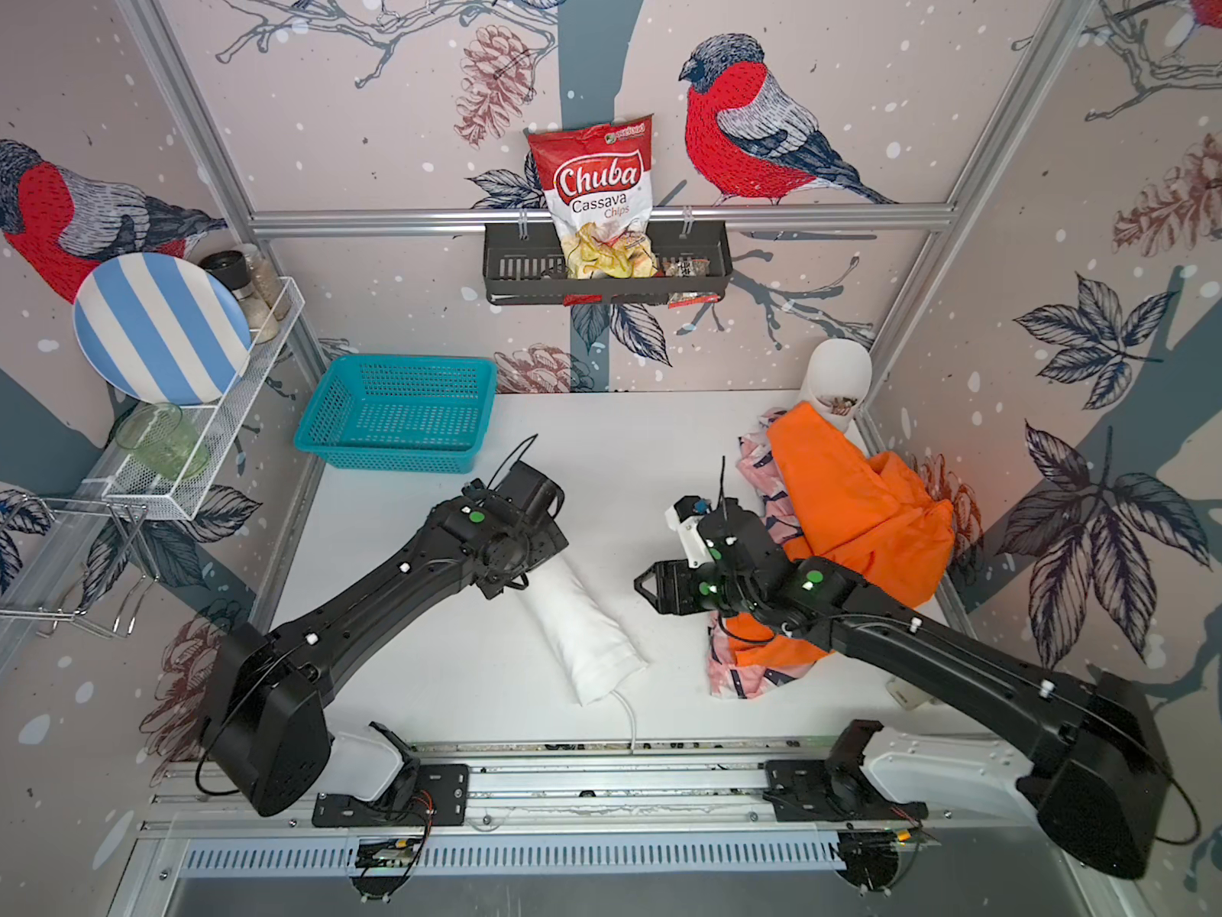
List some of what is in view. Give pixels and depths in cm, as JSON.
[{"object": "black wire hanging basket", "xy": [525, 262], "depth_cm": 95.9}, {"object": "aluminium frame crossbar", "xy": [257, 217], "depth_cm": 94.0}, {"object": "blue white striped plate", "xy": [167, 330], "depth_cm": 74.5}, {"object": "teal plastic basket", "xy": [421, 414], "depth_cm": 121.4}, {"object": "dark lid spice jar", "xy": [229, 265], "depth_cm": 80.5}, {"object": "green glass cup", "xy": [159, 435], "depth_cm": 71.8}]
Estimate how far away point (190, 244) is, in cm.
84.9
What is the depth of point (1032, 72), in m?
0.772
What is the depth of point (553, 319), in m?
1.160
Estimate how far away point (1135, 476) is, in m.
0.677
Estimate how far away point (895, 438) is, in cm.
116.5
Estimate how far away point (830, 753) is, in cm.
68.6
